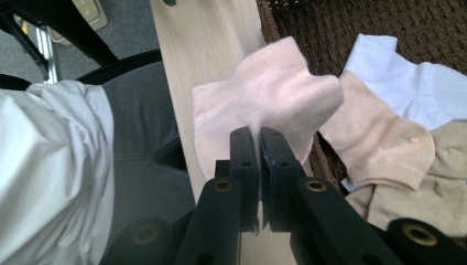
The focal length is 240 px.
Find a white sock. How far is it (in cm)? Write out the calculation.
Location: (409, 83)
Edges: (394, 110), (418, 64)
Apparent size = √((418 - 394)² + (110 - 64)²) = 52 px
True size ≈ 6.4 cm
Distance = focal length × true size / apparent size = 240 × 6.4 / 52 = 29.5 cm
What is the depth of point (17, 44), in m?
1.458
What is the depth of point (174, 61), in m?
0.374
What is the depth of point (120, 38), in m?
1.278
